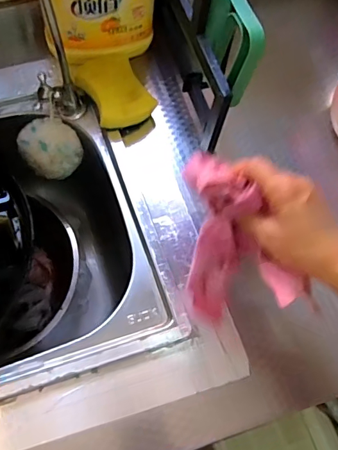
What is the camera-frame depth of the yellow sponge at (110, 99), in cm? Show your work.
Opposite edges: (96, 58), (138, 128)
Physical span across the view ≈ 10.7 cm
Span in pixels = √((138 - 96)² + (128 - 58)²) = 82 px
Focal length ≈ 450 px
Depth = focal length · physical span / span in pixels = 450 · 10.7 / 82 = 58.7 cm
